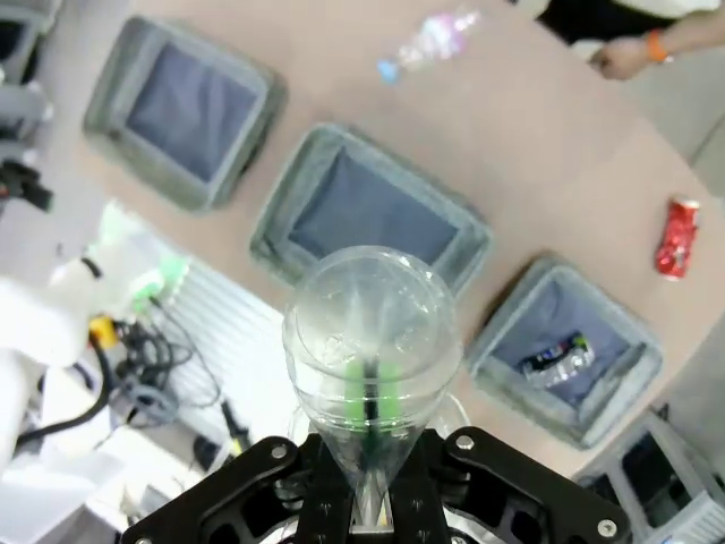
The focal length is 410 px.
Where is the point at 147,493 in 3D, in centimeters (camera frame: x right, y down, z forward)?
(-60.9, 60.9, 96.7)

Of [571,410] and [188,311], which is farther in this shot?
[188,311]

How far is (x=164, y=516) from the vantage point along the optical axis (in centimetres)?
7.8

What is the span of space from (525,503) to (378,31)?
1.938ft

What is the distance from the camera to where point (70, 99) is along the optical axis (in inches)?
57.68

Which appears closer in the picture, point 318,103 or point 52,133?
point 318,103

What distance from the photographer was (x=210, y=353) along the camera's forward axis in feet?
2.93

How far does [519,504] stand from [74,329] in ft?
2.12

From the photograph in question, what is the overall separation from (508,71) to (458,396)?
1.730 ft

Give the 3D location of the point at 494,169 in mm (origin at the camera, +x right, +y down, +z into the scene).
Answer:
(190, -158, 559)

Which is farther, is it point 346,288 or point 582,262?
point 582,262

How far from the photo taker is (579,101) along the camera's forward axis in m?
0.50

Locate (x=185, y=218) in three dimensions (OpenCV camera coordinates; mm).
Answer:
(-293, -104, 647)

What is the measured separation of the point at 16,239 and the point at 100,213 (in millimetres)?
762

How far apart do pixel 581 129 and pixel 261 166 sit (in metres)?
0.48

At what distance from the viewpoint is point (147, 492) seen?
965mm

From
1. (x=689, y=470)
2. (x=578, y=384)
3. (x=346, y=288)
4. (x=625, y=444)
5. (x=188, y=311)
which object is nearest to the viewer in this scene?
(x=346, y=288)

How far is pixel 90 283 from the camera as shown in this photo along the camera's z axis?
0.63 meters

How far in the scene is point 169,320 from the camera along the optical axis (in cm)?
87.5

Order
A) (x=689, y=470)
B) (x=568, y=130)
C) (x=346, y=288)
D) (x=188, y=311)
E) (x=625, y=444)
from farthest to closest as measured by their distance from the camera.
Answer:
(x=625, y=444) → (x=689, y=470) → (x=188, y=311) → (x=568, y=130) → (x=346, y=288)

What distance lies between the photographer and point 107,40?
53.55 inches

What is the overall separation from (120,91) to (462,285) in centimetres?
63.0

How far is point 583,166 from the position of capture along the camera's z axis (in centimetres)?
53.6
